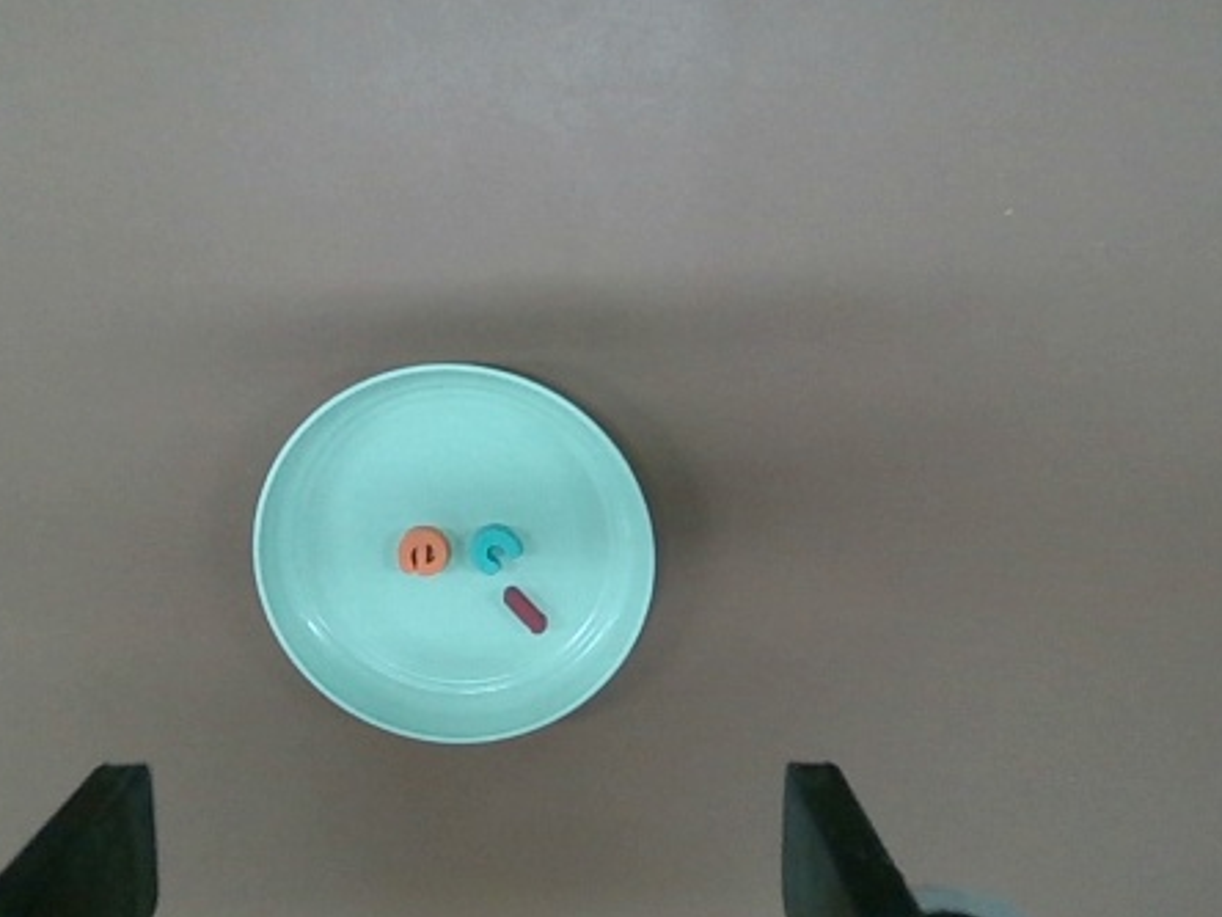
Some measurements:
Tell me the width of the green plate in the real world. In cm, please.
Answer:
20
